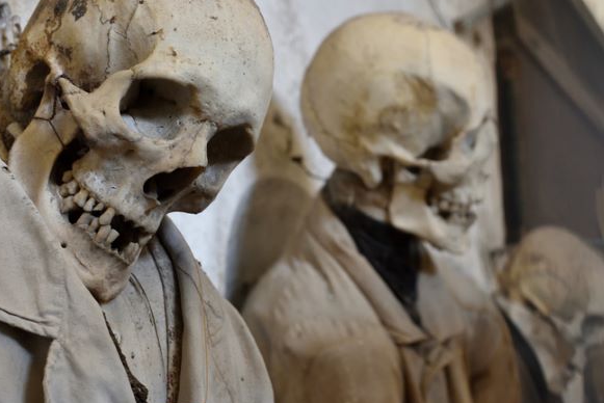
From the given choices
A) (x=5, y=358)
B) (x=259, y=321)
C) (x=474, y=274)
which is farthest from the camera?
(x=474, y=274)

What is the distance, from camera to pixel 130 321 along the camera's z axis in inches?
53.6

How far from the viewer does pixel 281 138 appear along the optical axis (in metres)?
2.26

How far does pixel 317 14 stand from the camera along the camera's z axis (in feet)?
8.11

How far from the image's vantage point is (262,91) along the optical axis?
4.41 feet

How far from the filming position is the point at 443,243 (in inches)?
78.3

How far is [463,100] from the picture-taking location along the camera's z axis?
1.95m

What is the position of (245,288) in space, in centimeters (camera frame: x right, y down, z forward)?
(-9, 14, 208)

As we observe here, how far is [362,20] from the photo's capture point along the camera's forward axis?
6.66 feet

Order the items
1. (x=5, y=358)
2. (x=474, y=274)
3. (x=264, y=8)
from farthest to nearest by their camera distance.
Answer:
(x=474, y=274)
(x=264, y=8)
(x=5, y=358)

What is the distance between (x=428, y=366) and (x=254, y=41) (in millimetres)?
779

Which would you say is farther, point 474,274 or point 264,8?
point 474,274

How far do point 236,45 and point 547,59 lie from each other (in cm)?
227

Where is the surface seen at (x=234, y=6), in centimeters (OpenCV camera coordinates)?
(-7, -20, 133)

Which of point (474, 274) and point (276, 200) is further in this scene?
point (474, 274)

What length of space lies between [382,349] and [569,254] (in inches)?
41.3

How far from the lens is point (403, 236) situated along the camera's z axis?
79.8 inches

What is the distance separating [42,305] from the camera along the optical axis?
1.20 meters

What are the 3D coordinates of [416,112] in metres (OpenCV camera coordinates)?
(0.17, -0.14, 1.94)

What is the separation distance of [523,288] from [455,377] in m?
0.79

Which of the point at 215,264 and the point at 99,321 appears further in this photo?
the point at 215,264

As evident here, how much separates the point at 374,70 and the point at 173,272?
0.64m

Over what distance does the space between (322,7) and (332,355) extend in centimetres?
90
